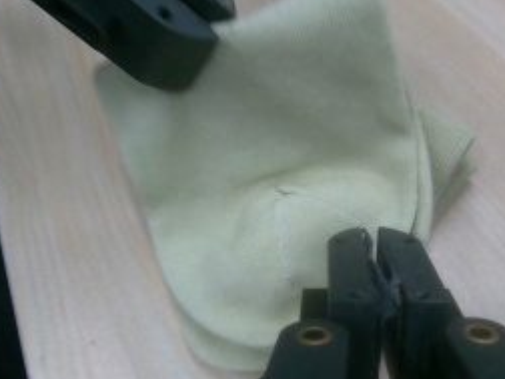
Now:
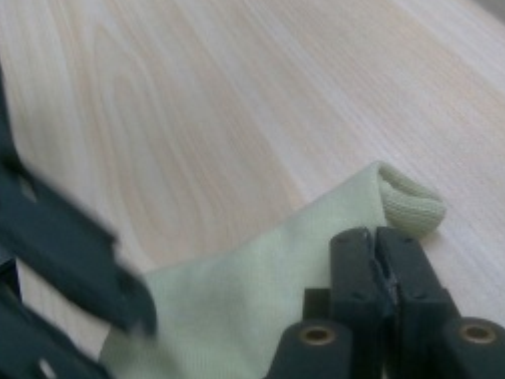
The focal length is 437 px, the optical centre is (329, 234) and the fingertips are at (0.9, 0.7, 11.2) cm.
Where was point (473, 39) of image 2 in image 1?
[493, 21]
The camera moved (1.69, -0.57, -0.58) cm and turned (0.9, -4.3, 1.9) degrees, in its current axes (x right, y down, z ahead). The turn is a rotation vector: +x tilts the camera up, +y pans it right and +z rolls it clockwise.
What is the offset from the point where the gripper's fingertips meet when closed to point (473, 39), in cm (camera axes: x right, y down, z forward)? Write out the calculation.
Match in image 1: (493, 21)
Lens distortion: small
Without the rotation = (493, 21) rotated by (-0.9, 4.3, -1.9) degrees = (523, 17)
Parallax in x = 523 − 473 = 50 px
Pixels from centre = 523 − 329 = 194 px
Depth = (focal length × move right − pixels from centre × move ahead) / parallax = (437 × 1.69 − 194 × (-0.58)) / 50 = (738.53 − (-112.52)) / 50 = 851.05 / 50 = 17.0 cm
Right of the camera = (x − centre x) × depth / focal length = (473 − 329) × 17.0 / 437 = 5.6 cm
Down from the camera = (y − centre y) × depth / focal length = (39 − 234) × 17.0 / 437 = -7.6 cm
From the fingertips = (right, down, depth) − fingertips = (5.6, -7.6, 17.0) − (0.9, 0.7, 11.2) = (4.7, -8.3, 5.8) cm
If I closed now, would that point be between the fingertips? no
